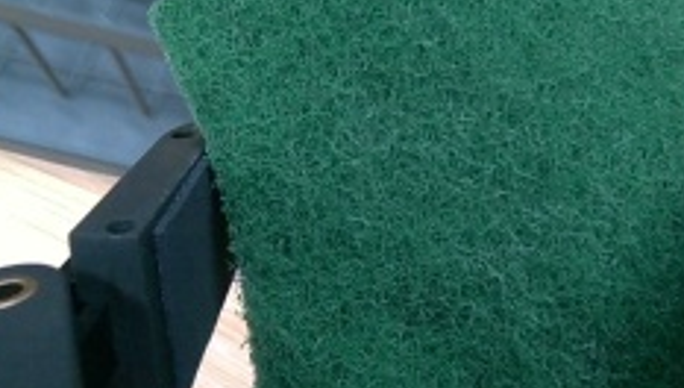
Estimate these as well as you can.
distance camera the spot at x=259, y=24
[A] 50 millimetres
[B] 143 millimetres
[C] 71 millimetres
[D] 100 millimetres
C

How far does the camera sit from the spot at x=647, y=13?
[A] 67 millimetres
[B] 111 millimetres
A

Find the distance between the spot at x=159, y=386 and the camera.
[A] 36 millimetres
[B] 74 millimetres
B

